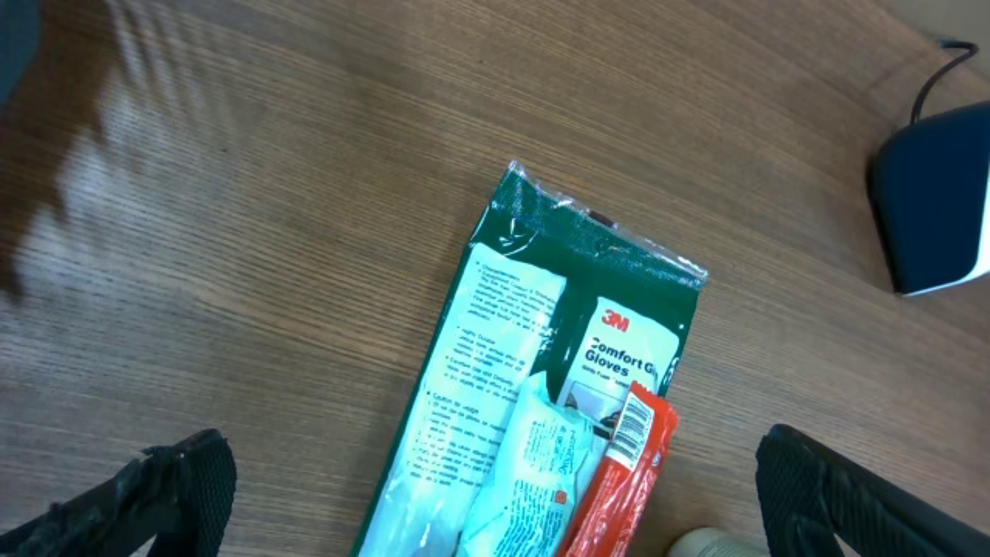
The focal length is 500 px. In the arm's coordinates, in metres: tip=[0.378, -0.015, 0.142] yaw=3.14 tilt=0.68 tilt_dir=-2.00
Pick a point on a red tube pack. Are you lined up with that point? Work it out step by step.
Red tube pack: pixel (610, 511)
Where the gripper would land if lowered vertically: (391, 397)
Gap right in the picture ≈ 0.088 m
Gap up in the picture ≈ -0.047 m
Picture right, in the arm's axes = (cos(yaw), sin(yaw)) = (cos(3.14), sin(3.14)) = (-1.000, 0.002)
Picture up, in the arm's axes = (-sin(yaw), cos(yaw)) = (-0.002, -1.000)
Move = gap right × picture right + gap up × picture up = 0.088 × (-1.000, 0.002) + (-0.047) × (-0.002, -1.000) = (-0.088, 0.047) m
New position = tip + move = (0.378, -0.015) + (-0.088, 0.047) = (0.290, 0.032) m
Distance to move = √((-0.088)² + 0.047²) = 0.100 m
Lined up (within 0.02 m)? 0.100 ≥ 0.02, so no
